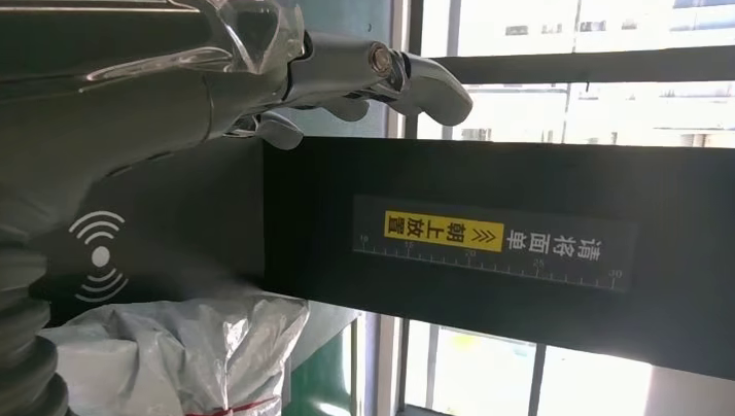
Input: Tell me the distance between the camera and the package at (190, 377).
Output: 244 mm.
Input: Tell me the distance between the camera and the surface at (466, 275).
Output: 335 mm.
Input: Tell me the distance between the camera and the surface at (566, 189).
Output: 302 mm.
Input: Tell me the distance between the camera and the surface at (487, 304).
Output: 331 mm.
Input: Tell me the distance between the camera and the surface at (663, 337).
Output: 286 mm.
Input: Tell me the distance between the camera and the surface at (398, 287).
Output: 358 mm.
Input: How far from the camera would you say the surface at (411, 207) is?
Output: 347 mm.
